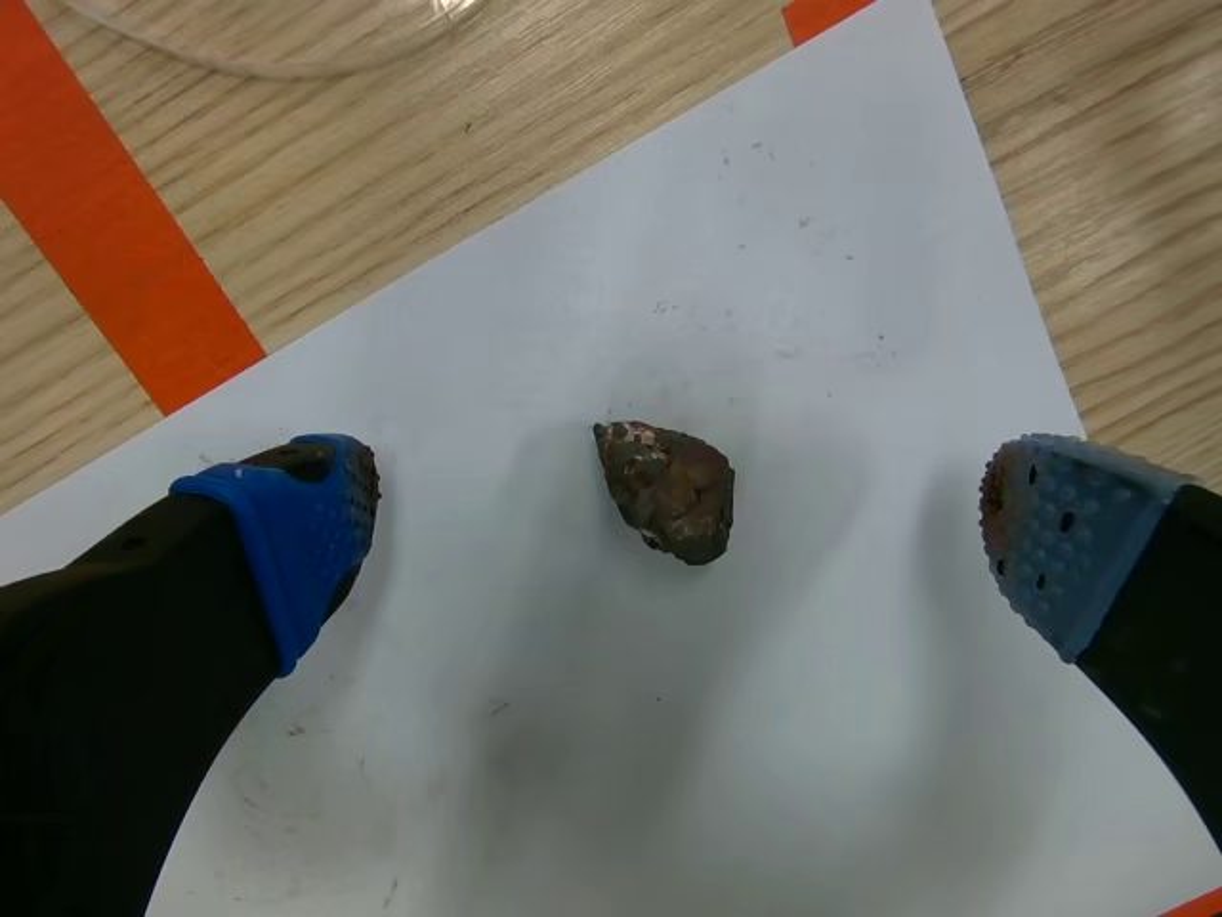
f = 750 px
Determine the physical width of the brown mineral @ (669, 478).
The brown mineral @ (669, 478) is approximately 0.019 metres in width.
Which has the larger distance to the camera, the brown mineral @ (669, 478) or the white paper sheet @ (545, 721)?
Measured from the camera, the farther of the brown mineral @ (669, 478) and the white paper sheet @ (545, 721) is the white paper sheet.
